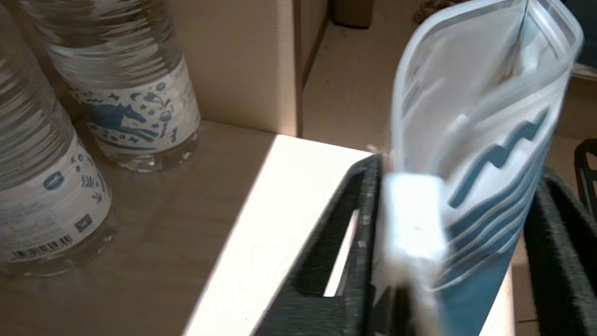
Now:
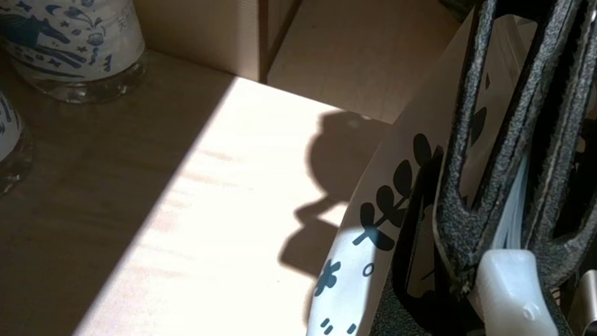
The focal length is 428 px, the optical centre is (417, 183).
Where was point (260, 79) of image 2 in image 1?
[297, 134]
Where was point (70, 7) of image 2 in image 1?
[148, 93]
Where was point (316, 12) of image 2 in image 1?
[329, 68]
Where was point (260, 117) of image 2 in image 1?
[302, 168]
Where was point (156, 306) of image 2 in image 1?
out of view
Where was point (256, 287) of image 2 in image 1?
hidden
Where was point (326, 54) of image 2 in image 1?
[341, 105]
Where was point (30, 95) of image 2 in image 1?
[110, 169]
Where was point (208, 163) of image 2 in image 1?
[261, 212]
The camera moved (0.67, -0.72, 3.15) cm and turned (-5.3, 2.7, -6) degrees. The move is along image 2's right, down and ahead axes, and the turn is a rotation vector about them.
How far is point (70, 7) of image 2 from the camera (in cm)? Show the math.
Same point in image 1: (148, 93)
Lens distortion: small
Corrected for the turn = (148, 93) rotated by (5.3, -2.7, 6) degrees = (125, 16)
Parallax in x = 125 - 70 = 55 px
Pixels from centre = 125 - 417 = -292 px
Depth = (focal length × move right - pixels from centre × move ahead) / parallax = (428 × 0.67 - (-292) × 3.15) / 55 = (286.76 - (-919.8)) / 55 = 1206.56 / 55 = 21.9 cm
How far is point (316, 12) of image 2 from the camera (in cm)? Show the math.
Same point in image 1: (329, 68)
Lens distortion: small
Corrected for the turn = (329, 68) rotated by (5.3, -2.7, 6) degrees = (320, 13)
Parallax in x = 320 - 316 = 4 px, too small to triangulate
Estimated depth ≈ 163.0 cm
